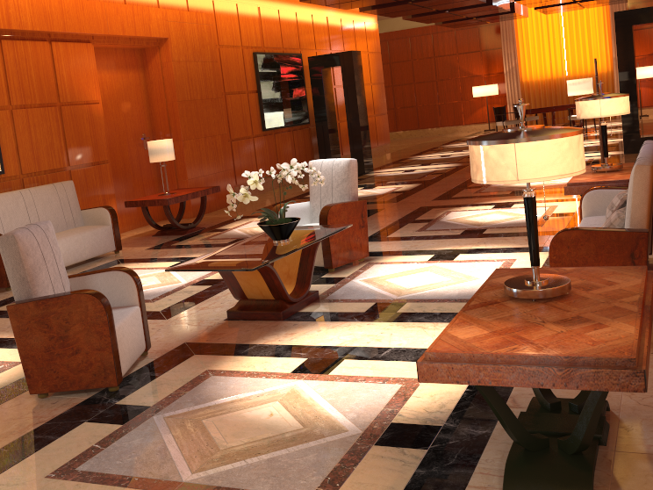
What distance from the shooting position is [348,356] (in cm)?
465

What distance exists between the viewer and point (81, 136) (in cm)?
986

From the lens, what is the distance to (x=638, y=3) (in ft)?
77.1

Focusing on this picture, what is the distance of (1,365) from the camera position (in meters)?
5.27

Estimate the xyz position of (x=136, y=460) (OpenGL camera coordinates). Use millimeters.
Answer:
(-854, -964, -3555)

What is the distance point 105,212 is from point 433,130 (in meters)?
19.2

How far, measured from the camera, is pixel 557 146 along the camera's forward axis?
115 inches

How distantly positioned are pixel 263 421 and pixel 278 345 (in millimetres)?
1191

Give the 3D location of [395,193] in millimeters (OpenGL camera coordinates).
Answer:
(1066, 797, -12021)

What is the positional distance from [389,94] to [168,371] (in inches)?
925

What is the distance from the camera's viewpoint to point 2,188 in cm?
869

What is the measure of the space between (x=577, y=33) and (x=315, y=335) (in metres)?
22.0

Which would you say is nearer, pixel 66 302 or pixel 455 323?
pixel 455 323

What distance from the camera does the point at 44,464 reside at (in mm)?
3632

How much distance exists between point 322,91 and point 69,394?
12.0 metres

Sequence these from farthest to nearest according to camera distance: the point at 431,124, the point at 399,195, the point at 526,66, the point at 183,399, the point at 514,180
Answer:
the point at 431,124 > the point at 526,66 > the point at 399,195 > the point at 183,399 > the point at 514,180

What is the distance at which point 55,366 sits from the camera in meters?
4.43

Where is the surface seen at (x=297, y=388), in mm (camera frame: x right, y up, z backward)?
(-158, -764, -4213)

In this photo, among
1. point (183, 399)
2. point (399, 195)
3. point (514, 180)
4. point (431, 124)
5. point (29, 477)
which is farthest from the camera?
point (431, 124)

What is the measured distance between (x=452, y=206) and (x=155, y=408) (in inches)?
256

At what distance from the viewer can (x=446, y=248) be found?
7.40 meters

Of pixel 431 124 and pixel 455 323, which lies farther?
pixel 431 124

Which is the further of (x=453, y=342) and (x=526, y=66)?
(x=526, y=66)
